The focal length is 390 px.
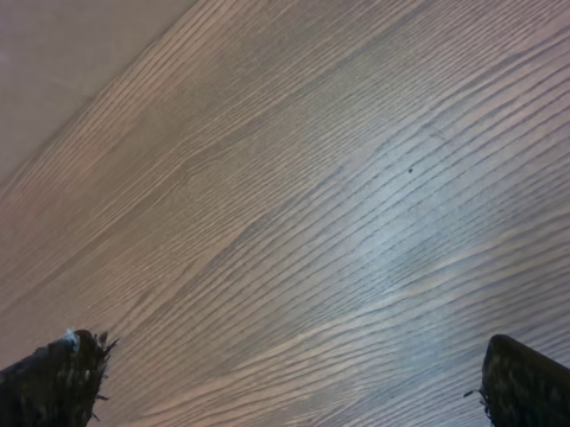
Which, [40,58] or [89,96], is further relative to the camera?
[89,96]

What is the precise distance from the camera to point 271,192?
0.388m

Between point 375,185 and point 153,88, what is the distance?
28.7 centimetres

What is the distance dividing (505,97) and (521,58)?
0.033 m

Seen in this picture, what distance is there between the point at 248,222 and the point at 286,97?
0.431 ft

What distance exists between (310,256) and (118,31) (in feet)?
1.069

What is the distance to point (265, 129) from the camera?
0.393m

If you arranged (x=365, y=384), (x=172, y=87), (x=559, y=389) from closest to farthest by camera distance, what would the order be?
(x=559, y=389) < (x=365, y=384) < (x=172, y=87)

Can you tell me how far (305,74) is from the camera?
1.239ft

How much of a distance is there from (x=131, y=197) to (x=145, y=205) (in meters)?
0.025

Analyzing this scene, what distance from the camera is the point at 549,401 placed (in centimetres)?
7.2

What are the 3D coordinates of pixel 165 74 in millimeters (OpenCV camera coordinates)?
(-138, -162, 449)

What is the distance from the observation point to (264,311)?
1.267 feet

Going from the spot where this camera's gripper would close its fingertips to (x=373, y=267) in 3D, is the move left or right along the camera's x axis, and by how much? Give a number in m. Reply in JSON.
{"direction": "right", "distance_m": 0.076}

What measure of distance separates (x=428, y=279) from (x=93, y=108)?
445 mm

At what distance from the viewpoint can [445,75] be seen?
324 millimetres

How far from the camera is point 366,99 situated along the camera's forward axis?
13.86 inches

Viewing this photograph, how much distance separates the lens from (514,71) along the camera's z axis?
303 mm

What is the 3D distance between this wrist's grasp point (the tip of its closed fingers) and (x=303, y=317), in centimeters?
28.2

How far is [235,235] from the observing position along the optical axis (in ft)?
1.322

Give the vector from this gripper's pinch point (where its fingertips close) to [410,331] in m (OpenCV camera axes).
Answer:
(0.105, 0.068, 0.234)

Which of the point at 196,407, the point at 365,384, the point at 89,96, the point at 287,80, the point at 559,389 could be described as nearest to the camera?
the point at 559,389

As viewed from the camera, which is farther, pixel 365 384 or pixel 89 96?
pixel 89 96

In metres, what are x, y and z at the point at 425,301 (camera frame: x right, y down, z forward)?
(0.120, 0.076, 0.324)

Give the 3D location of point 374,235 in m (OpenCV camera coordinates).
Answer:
(0.081, 0.020, 0.344)

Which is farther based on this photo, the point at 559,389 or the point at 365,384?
the point at 365,384

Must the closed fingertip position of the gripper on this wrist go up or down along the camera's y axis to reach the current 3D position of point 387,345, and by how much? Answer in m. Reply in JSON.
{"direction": "down", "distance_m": 0.082}
